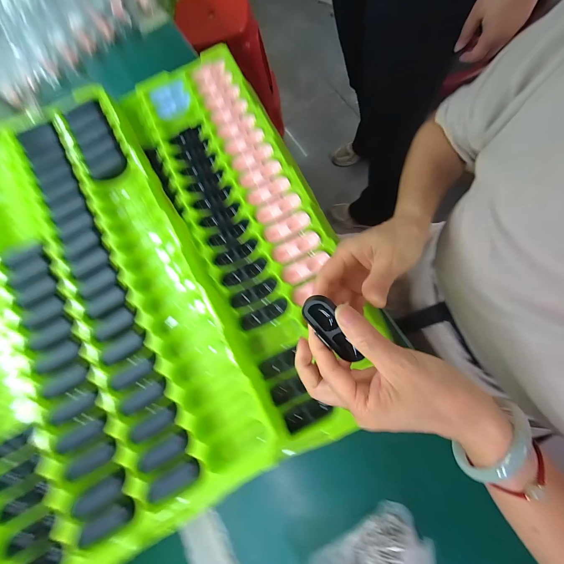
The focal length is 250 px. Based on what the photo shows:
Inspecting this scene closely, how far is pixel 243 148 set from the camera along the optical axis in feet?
1.251

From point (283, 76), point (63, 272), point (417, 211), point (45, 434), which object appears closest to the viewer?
point (417, 211)

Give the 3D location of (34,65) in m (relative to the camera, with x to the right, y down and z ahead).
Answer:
(-0.455, -0.397, 0.467)

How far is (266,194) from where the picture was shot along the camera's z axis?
0.360 m

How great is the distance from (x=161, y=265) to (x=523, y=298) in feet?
1.216

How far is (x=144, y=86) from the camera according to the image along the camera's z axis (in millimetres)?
414

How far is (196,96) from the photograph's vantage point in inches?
15.76

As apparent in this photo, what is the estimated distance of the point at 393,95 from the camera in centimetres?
78.7

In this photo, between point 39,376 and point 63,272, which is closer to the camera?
point 39,376

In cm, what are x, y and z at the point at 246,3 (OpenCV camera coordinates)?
(-13.3, -103.6, 94.7)

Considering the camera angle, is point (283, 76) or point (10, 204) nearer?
point (10, 204)

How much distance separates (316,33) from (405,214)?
4.666 ft

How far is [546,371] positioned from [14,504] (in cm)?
52.6

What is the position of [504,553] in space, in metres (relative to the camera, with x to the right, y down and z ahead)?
(0.223, 0.272, 0.255)

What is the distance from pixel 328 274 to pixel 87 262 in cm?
31.5

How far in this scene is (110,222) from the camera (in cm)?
34.6

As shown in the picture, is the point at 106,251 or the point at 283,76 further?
the point at 283,76

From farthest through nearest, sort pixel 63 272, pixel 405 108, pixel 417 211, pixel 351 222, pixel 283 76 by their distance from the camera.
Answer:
1. pixel 283 76
2. pixel 351 222
3. pixel 405 108
4. pixel 63 272
5. pixel 417 211

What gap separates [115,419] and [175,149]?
37.9cm

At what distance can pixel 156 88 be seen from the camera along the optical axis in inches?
16.39

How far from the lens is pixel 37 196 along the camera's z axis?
0.360 m

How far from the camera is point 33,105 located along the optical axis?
1.584 feet

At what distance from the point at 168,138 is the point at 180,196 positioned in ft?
0.372
